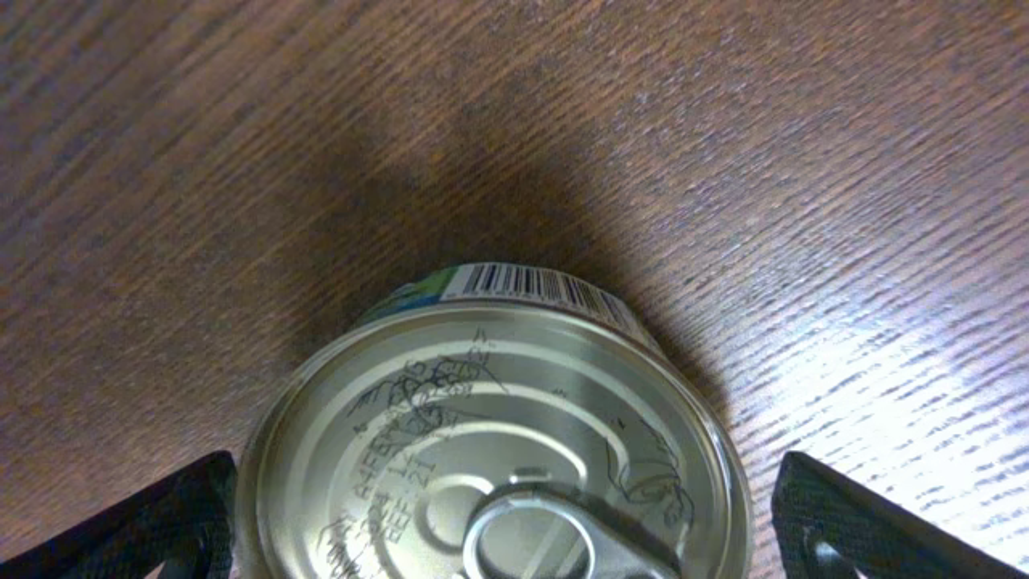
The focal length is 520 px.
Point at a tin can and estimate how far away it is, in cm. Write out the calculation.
Location: (491, 443)
Edge pixels: (262, 421), (716, 421)
Span in the image = 716 − 262 = 454 px
Real span ≈ 6.8 cm
Depth = focal length × real span / span in the image = 520 × 6.8 / 454 = 7.8 cm
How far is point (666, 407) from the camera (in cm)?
7.3
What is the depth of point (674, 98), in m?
0.091
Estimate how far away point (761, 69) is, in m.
0.090
